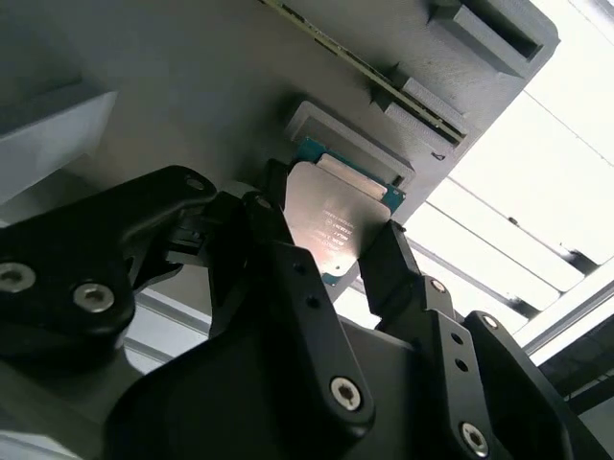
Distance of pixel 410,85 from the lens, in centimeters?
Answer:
13 centimeters
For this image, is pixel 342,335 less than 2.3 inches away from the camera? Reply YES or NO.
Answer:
NO
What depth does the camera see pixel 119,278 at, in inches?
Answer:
3 inches
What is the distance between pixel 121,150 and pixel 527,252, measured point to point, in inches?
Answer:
8 inches
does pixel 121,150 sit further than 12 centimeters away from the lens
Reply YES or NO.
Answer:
YES
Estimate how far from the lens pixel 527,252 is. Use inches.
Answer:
8 inches
